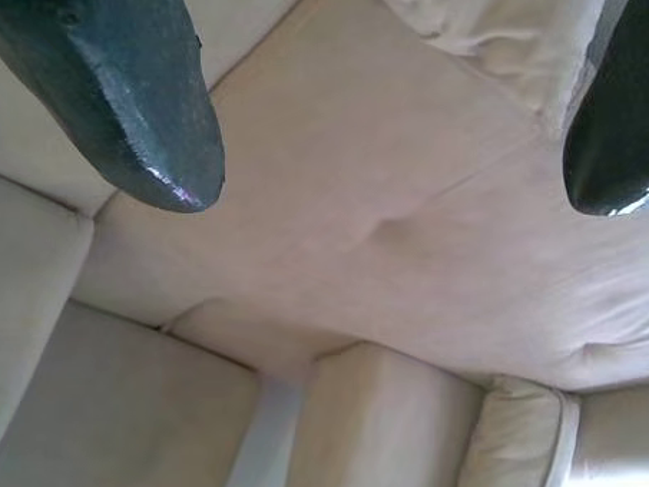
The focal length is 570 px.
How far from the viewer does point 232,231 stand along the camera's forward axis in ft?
2.835

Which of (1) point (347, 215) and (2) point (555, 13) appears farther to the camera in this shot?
(1) point (347, 215)

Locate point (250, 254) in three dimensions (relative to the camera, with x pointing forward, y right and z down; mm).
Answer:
(901, -118, 16)

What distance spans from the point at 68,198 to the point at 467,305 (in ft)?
2.154

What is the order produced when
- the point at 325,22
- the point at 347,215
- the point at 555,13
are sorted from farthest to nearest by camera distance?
the point at 347,215
the point at 325,22
the point at 555,13

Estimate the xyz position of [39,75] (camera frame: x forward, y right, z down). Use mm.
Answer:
(62, -31, -18)

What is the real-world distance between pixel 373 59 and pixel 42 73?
546mm

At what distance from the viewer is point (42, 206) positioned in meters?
0.866

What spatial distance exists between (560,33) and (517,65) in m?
0.036

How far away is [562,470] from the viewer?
1173 mm

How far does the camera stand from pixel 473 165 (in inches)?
27.25

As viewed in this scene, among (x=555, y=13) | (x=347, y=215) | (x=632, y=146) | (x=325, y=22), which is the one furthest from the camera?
(x=347, y=215)

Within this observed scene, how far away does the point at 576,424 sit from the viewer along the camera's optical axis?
1204 mm

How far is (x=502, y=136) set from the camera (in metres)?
0.641

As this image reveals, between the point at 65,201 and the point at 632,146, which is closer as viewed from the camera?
the point at 632,146

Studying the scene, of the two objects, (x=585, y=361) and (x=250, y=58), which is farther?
(x=585, y=361)

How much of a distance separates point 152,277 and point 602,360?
85.4 cm

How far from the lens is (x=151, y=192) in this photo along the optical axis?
87 millimetres

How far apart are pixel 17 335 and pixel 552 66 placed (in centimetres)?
82.6

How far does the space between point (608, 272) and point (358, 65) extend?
0.542 metres

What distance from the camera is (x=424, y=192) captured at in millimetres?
754

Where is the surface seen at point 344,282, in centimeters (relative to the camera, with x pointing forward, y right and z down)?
(93.1, 3.2, 6.4)

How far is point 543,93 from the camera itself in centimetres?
45.4
